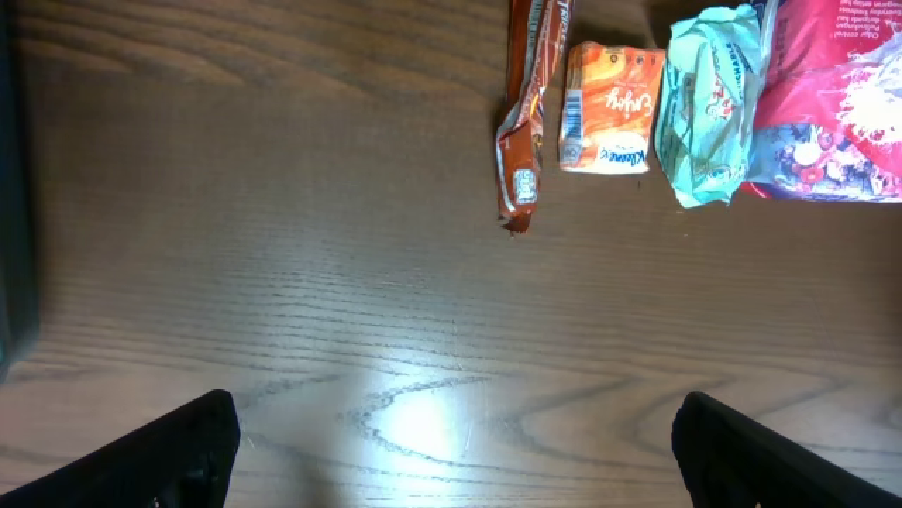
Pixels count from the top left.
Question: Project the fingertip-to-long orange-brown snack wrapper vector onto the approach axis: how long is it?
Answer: 18.0 cm

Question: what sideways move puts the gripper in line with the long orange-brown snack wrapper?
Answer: 3.6 cm right

